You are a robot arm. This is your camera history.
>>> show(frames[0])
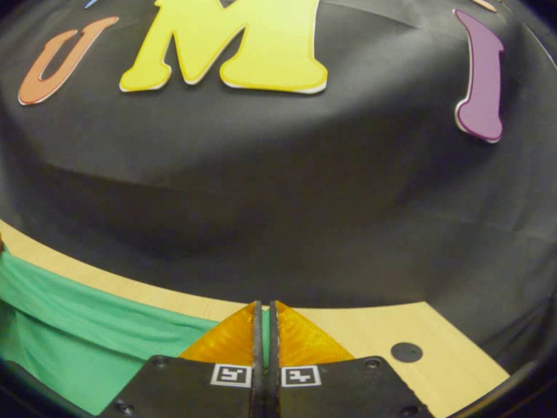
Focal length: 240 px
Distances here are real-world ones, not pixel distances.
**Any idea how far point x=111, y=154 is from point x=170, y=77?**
16.5 cm

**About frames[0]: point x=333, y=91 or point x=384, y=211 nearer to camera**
Point x=333, y=91

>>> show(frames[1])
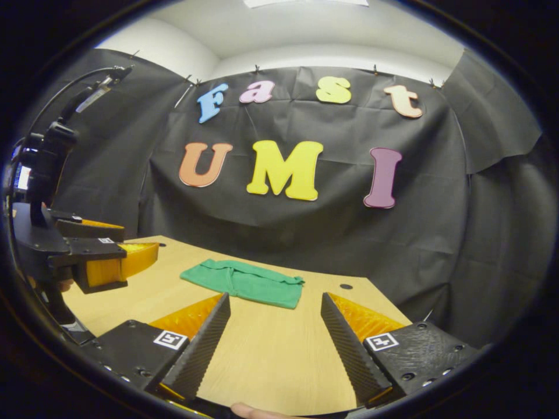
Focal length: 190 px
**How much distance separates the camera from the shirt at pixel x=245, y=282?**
57.8 cm

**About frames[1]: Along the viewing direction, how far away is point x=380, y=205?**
72.2 cm

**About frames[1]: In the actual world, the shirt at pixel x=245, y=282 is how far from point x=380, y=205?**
64.4 cm

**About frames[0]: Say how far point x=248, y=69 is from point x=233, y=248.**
29.4 cm

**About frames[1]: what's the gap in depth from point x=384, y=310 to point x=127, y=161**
34.9 cm

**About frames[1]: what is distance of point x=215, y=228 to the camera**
91.7 cm

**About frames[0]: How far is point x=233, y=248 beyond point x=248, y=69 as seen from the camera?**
8.3 cm

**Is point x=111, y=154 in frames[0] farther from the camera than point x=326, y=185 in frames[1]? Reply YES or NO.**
NO

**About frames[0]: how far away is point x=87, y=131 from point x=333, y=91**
39.9 cm

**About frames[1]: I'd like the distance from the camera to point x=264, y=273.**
68.6 cm

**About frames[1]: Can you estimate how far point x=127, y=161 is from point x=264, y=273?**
105.3 cm

